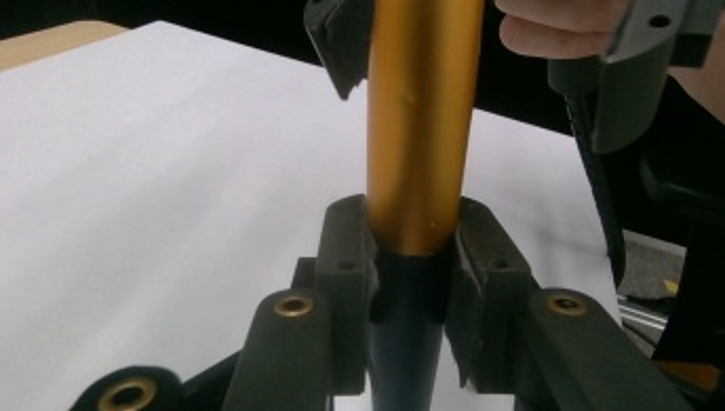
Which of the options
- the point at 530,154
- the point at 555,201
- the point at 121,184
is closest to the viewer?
the point at 121,184

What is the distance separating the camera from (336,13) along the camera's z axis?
4.13 inches

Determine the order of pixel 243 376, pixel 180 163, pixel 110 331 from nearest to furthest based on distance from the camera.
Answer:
pixel 243 376 < pixel 110 331 < pixel 180 163

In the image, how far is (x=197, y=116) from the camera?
37.1 cm

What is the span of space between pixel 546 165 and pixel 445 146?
1.190ft

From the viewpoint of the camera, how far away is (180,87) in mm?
408

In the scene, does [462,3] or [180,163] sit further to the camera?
[180,163]

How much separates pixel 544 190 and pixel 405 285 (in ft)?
1.046

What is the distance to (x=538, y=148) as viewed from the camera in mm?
434

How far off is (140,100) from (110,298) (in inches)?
8.47

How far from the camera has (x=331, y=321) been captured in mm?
68

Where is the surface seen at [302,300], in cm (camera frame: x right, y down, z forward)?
(-0.9, 1.5, 7.0)

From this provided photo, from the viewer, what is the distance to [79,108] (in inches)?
13.80

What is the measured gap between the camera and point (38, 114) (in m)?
0.334

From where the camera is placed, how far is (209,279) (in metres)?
0.240

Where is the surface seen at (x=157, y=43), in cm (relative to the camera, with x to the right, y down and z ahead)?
(-21.7, -17.1, 47.9)

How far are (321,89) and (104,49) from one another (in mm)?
215

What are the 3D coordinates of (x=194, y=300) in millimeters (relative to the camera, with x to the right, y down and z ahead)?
(-84, 47, 228)

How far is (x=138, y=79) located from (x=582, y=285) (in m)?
0.395

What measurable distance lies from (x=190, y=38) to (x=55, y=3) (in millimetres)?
942

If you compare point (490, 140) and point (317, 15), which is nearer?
point (317, 15)

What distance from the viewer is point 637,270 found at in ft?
4.403

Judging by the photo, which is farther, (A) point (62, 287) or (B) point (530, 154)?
(B) point (530, 154)
